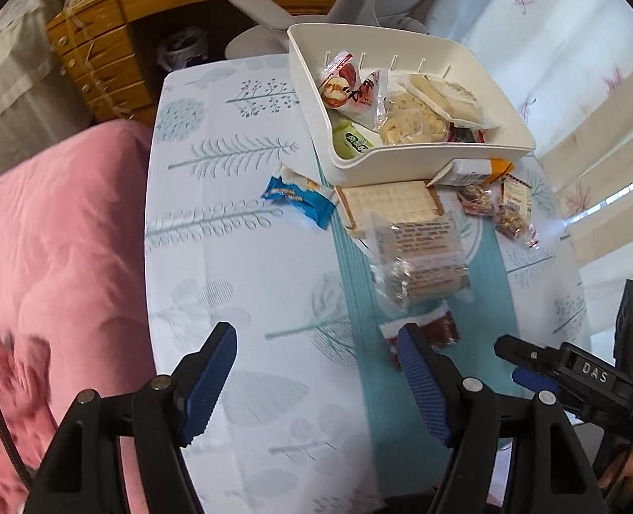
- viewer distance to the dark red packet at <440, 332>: 27.7 cm
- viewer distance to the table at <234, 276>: 27.9 cm
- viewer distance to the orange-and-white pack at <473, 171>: 29.5 cm
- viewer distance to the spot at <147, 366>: 42.8 cm
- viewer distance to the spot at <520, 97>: 40.3 cm
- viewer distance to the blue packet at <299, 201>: 28.8 cm
